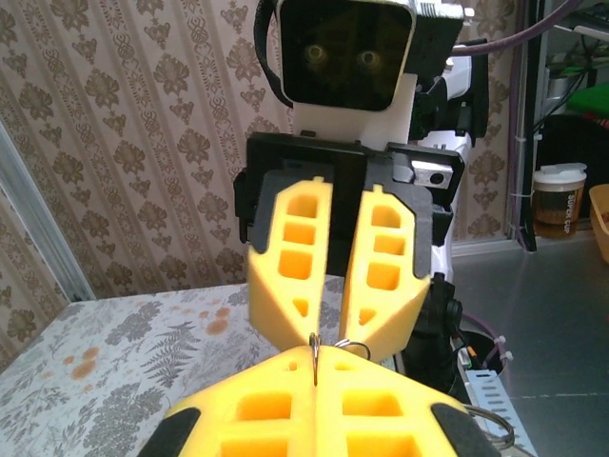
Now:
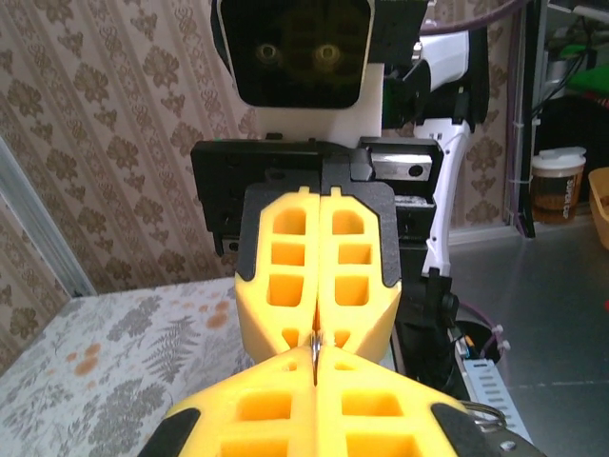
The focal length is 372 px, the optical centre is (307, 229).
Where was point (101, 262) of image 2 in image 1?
[102, 266]
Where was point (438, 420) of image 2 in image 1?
on the gripper
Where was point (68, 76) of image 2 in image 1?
[79, 81]
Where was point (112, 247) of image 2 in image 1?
[114, 251]
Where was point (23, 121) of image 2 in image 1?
[33, 124]
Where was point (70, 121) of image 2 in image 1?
[80, 125]
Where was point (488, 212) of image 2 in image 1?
[490, 226]
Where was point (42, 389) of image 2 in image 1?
[37, 392]
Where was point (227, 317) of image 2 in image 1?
[228, 323]
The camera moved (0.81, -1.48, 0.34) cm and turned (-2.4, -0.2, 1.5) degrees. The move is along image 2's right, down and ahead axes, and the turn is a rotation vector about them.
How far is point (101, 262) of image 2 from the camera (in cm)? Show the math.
In image 1: (102, 266)
Lens distortion: small
Corrected for the turn = (102, 266) rotated by (2.4, 0.2, -1.5) degrees = (105, 256)
Shift in y = 256 - 262 = -6 px, too small to triangulate
Depth by eye ~ 89.2 cm
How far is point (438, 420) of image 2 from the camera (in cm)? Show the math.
In image 1: it moves with the camera, so can't triangulate
Depth by eye ~ 6.0 cm
